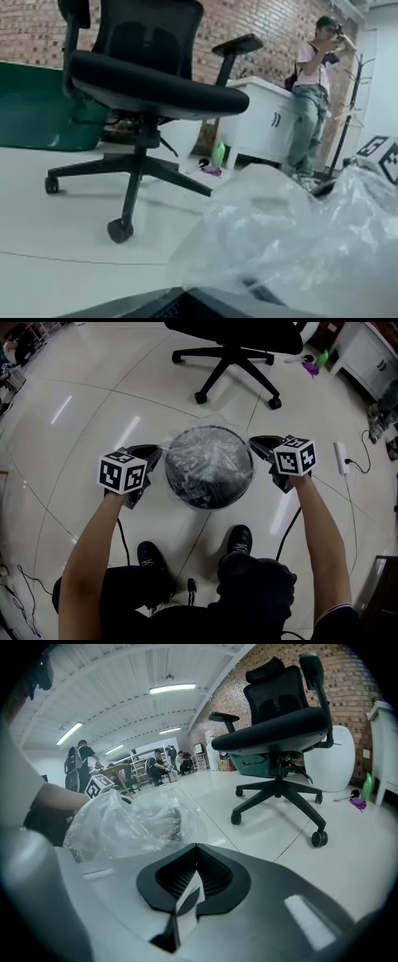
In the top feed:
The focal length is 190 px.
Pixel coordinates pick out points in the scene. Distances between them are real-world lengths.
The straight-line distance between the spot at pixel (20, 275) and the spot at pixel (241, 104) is 0.703 m.
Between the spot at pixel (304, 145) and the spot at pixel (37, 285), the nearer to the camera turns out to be the spot at pixel (37, 285).
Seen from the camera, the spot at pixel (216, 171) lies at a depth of 1.433 m.
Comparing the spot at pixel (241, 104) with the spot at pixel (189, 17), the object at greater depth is the spot at pixel (189, 17).
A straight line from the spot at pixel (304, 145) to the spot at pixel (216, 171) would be 0.783 m long.
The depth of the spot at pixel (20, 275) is 0.265 m.
